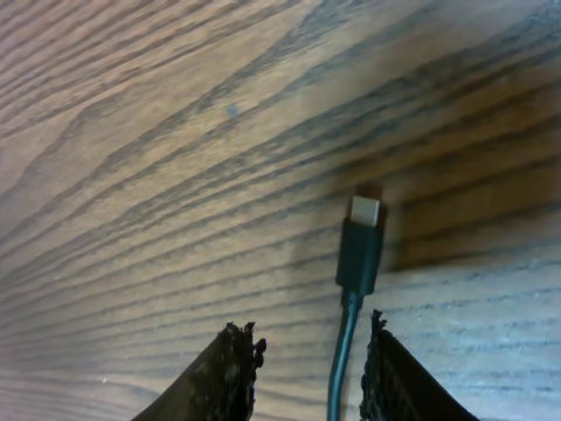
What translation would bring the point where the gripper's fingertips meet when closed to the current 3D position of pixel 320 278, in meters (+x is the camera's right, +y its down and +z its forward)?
(0.005, -0.012, 0.030)

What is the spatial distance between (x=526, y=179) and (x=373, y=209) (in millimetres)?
39

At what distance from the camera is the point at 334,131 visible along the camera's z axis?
0.350 feet

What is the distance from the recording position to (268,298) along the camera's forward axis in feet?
0.449

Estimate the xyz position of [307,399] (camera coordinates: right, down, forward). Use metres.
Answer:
(0.011, 0.072, 0.144)

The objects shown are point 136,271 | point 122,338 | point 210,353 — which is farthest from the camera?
point 122,338

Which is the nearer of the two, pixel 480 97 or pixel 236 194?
pixel 480 97

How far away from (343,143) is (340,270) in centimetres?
3.7

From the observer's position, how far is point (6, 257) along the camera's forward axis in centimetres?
20.8

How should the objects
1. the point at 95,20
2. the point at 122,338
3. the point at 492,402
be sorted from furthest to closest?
1. the point at 122,338
2. the point at 95,20
3. the point at 492,402

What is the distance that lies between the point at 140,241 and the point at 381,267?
0.097 metres

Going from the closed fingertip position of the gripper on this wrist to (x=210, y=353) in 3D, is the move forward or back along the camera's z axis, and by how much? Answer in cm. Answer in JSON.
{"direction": "back", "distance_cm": 1.8}

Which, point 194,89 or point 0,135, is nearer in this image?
point 194,89

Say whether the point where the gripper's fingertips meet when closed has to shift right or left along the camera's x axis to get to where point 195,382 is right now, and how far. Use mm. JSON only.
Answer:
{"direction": "left", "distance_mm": 22}

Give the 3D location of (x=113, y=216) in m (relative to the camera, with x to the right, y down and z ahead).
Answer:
(-0.067, 0.003, 0.160)

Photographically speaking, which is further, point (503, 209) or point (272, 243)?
point (272, 243)

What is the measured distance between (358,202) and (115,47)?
9.8cm

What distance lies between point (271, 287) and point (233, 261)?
17mm

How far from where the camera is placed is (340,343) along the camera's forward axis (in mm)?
121

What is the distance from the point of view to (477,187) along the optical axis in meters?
0.093

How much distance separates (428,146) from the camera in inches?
3.78

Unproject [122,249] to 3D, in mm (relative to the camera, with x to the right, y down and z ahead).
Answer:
(-66, 16, 164)

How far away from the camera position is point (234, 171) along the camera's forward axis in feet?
0.415

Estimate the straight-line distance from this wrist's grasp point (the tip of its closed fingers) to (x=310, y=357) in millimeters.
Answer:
46

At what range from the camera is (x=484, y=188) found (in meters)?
0.093

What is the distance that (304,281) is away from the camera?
12.7 centimetres

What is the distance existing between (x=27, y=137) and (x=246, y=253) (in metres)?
0.111
